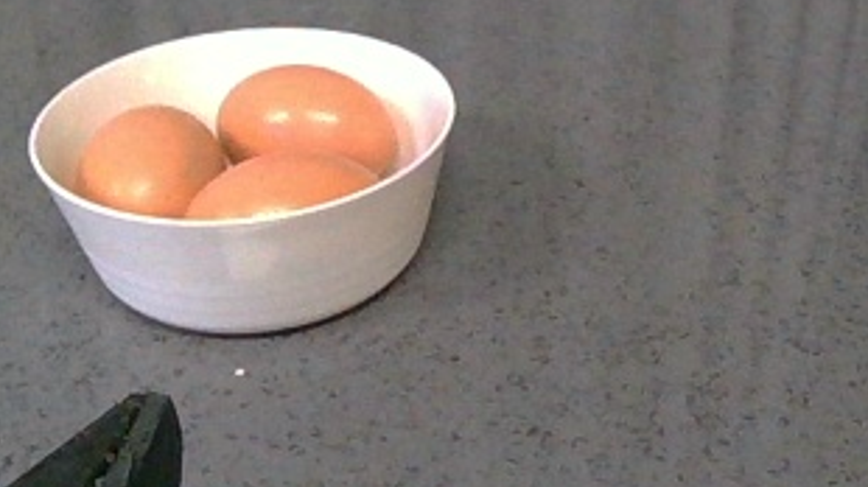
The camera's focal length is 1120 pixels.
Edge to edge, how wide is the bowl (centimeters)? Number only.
10.7
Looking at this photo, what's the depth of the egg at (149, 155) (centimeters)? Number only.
31.4
